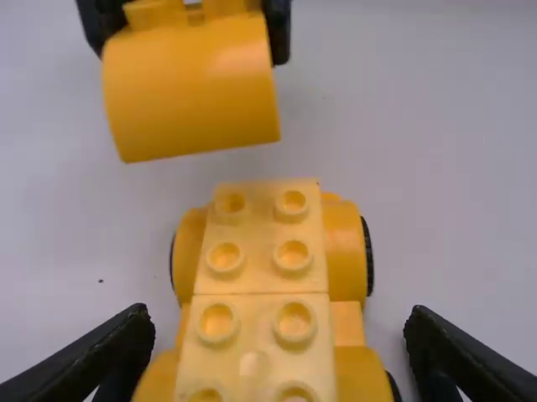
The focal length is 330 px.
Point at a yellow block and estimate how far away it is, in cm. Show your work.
Pixel: (254, 347)
Endpoints: (183, 347), (333, 347)
Size in the image = 333 - 183 = 150 px
Physical size ~ 3.1 cm
Distance = focal length * physical size / size in the image = 330 * 3.1 / 150 = 6.8 cm
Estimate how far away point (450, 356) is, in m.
0.071
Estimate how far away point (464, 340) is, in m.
0.070
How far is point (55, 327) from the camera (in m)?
0.117
